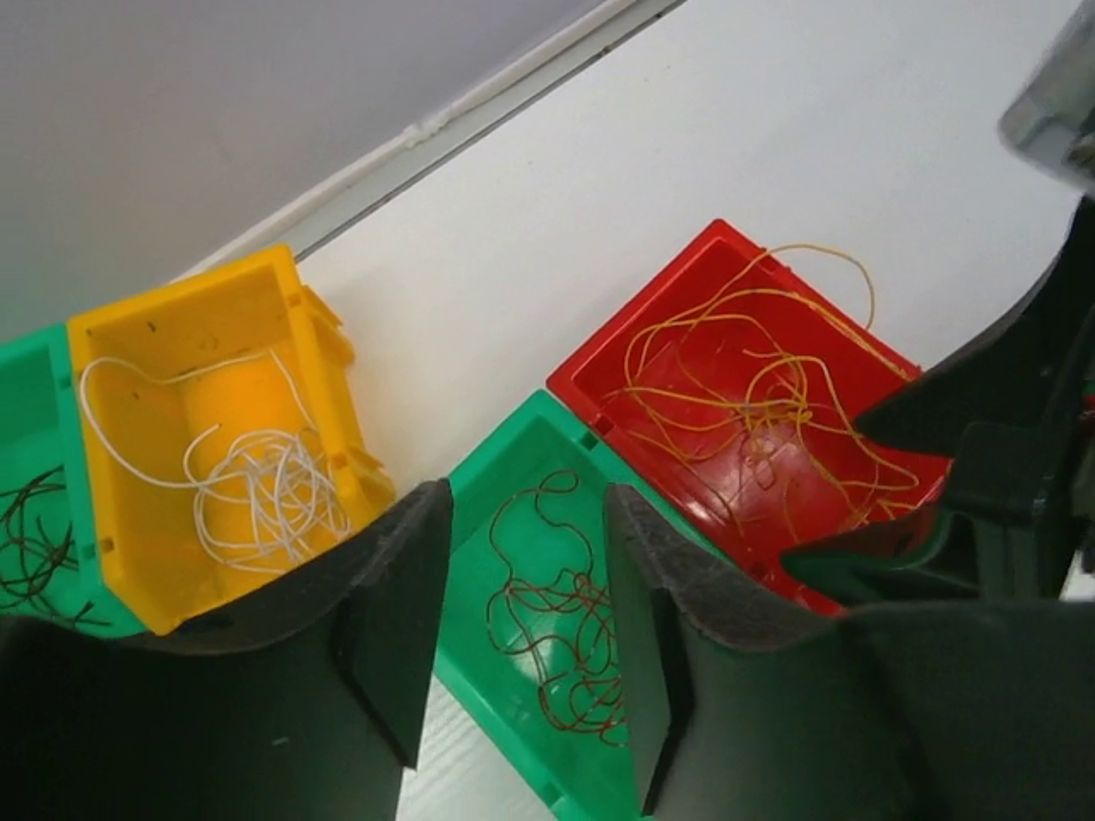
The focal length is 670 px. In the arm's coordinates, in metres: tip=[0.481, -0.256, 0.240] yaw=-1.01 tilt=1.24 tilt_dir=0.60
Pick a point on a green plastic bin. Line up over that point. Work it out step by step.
Green plastic bin: at (584, 779)
Spot straight below the gripper: (582, 590)
Error right in the image ≈ 0.002 m
Error up in the image ≈ -0.084 m
Image right, in the arm's axes = (cos(yaw), sin(yaw)) = (cos(-1.01), sin(-1.01)) = (0.532, -0.847)
Image up, in the arm's axes = (-sin(yaw), cos(yaw)) = (0.847, 0.532)
Move = error right × image right + error up × image up = 0.002 × (0.532, -0.847) + (-0.084) × (0.847, 0.532) = (-0.070, -0.046) m
New position = tip + move = (0.481, -0.256) + (-0.070, -0.046) = (0.411, -0.302) m
Length of the move = √((-0.070)² + (-0.046)²) = 0.084 m
Lined up before moving (within 0.02 m)? 0.084 ≥ 0.02, so no
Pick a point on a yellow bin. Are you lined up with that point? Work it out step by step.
Yellow bin: at (248, 308)
Spot straight below the gripper: (582, 590)
Error right in the image ≈ -0.179 m
Error up in the image ≈ 0.149 m
Image right, in the arm's axes = (cos(yaw), sin(yaw)) = (cos(-1.01), sin(-1.01)) = (0.532, -0.847)
Image up, in the arm's axes = (-sin(yaw), cos(yaw)) = (0.847, 0.532)
Move = error right × image right + error up × image up = -0.179 × (0.532, -0.847) + 0.149 × (0.847, 0.532) = (0.031, 0.231) m
New position = tip + move = (0.481, -0.256) + (0.031, 0.231) = (0.512, -0.025) m
Length of the move = √(0.031² + 0.231²) = 0.233 m
Lined up (within 0.02 m)? 0.233 ≥ 0.02, so no
